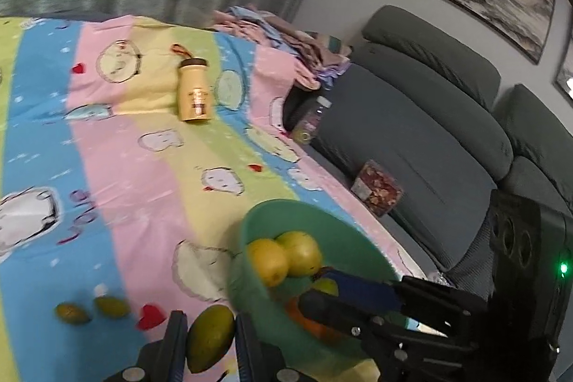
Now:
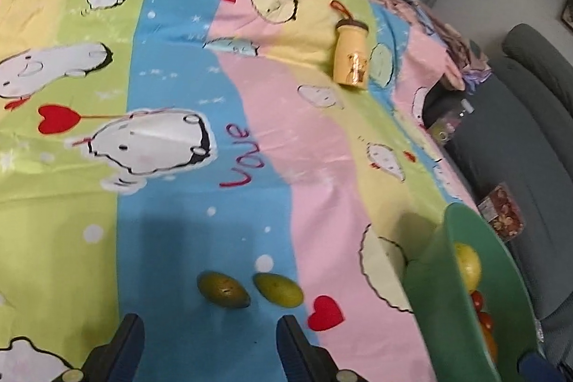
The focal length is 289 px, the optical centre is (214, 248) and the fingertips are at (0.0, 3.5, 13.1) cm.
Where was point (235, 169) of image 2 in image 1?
[72, 227]
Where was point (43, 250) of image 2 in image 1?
out of view
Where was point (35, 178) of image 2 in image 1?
out of view
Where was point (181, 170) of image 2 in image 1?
[35, 237]
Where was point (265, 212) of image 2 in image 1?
[95, 254]
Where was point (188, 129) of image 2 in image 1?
[40, 205]
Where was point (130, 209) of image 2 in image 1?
[4, 272]
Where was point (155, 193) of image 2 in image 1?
[17, 258]
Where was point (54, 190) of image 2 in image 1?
out of view
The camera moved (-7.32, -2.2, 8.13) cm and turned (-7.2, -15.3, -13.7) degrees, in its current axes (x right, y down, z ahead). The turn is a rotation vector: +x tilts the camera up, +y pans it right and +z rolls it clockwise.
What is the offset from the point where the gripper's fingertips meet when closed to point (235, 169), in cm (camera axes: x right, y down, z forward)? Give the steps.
Match in image 1: (72, 227)
Lens distortion: too large to triangulate
Estimated depth ≈ 21.0 cm
Right of the camera ≈ 1.5 cm
Down from the camera ≈ -5.9 cm
Offset = (right, down, depth) − fingertips = (1.5, -5.9, 21.0) − (0.0, 3.5, 13.1) = (1.5, -9.4, 7.9) cm
Between the fingers? no
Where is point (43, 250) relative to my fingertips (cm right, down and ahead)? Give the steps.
Match in image 1: out of view, so can't triangulate
Estimated depth ≈ 14.3 cm
Right of the camera ≈ -9.7 cm
Down from the camera ≈ 0.1 cm
Offset = (right, down, depth) − fingertips = (-9.7, 0.1, 14.3) − (0.0, 3.5, 13.1) = (-9.7, -3.4, 1.2) cm
Between the fingers? no
